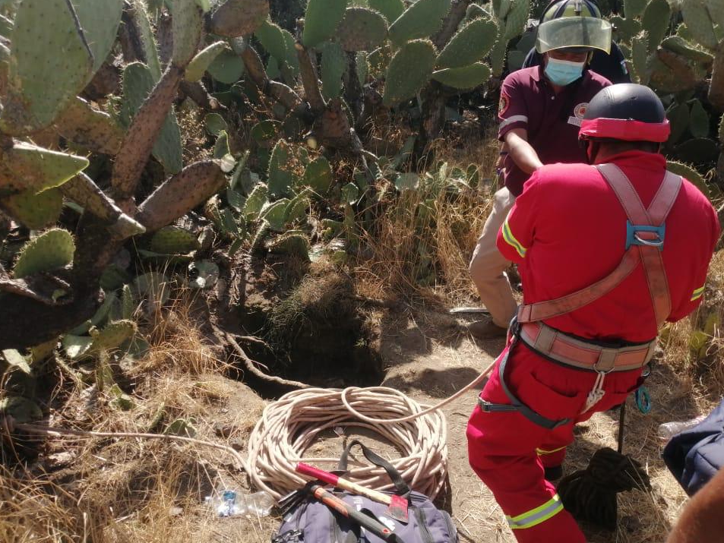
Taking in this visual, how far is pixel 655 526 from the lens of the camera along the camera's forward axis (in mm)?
2290

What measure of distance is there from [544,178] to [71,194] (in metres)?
1.85

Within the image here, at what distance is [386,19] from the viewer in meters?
4.64

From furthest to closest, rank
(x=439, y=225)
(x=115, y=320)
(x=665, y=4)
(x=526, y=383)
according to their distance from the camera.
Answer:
1. (x=665, y=4)
2. (x=439, y=225)
3. (x=115, y=320)
4. (x=526, y=383)

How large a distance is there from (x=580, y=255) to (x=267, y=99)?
3891 millimetres

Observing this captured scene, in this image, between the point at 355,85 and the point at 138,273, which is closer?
the point at 138,273

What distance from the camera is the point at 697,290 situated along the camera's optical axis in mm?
1876

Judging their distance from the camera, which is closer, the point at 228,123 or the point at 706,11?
the point at 706,11

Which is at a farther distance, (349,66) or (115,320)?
(349,66)

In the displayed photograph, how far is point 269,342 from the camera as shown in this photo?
12.8 ft

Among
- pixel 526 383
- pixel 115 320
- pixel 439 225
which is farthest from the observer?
pixel 439 225

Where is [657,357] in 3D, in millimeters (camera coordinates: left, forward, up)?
(-1657, 3366, -481)

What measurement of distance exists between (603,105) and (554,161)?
3.70 ft

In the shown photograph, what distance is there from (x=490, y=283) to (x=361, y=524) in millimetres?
1827

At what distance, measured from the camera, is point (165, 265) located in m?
3.56

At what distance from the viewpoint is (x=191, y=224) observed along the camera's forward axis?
12.8ft

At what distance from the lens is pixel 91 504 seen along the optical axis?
216cm

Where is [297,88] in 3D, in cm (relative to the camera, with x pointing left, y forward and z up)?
(57, 526, 162)

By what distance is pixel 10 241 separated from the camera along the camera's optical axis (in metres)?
3.26

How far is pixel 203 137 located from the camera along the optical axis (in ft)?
15.3

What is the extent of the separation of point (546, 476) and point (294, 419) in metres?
1.15

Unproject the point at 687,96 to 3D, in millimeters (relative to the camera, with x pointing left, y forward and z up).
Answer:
(-2838, 5217, 1523)

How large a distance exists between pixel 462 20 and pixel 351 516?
176 inches
